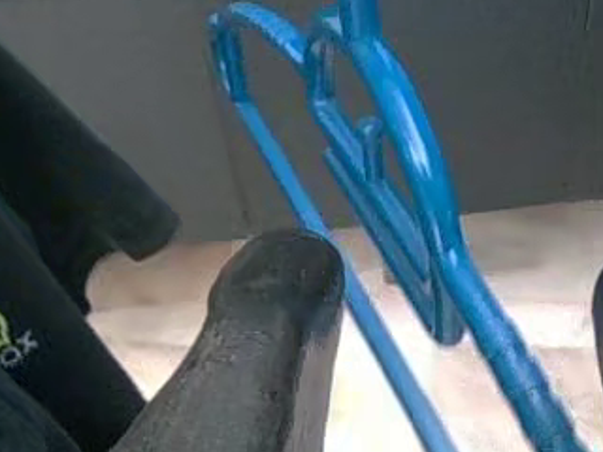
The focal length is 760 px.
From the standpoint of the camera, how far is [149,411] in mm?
71

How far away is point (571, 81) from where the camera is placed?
0.75 meters

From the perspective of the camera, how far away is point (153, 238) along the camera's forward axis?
48.6cm

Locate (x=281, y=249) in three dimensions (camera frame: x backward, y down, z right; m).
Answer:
(-0.103, 0.003, -0.002)

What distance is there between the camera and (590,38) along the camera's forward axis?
71.5 cm

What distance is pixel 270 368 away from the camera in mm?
68

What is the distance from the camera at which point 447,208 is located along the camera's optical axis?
12.2cm

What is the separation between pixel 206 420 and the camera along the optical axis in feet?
0.21

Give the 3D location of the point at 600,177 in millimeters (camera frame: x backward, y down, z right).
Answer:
(-825, -55, 339)

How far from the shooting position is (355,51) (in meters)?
0.15

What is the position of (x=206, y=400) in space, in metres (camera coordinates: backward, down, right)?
(-0.066, 0.015, -0.008)

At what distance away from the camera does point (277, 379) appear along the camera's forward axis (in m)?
0.07
